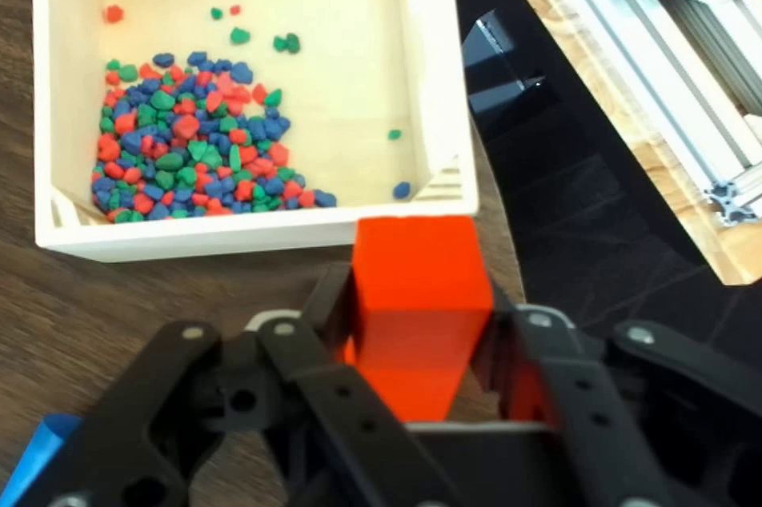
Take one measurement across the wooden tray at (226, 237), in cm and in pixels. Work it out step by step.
Actual span ≈ 13.3 cm
Edges: (34, 97), (465, 92)
Apparent span = √((465 − 34)² + (97 − 92)²) = 431 px
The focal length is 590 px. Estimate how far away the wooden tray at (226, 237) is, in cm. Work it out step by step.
Distance = focal length × actual span / apparent span = 590 × 13.3 / 431 = 18.2 cm
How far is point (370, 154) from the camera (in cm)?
23.9
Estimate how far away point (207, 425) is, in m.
0.115
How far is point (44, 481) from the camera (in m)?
0.084
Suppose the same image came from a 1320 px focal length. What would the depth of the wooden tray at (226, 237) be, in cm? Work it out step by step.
Distance = focal length × actual span / apparent span = 1320 × 13.3 / 431 = 40.7 cm
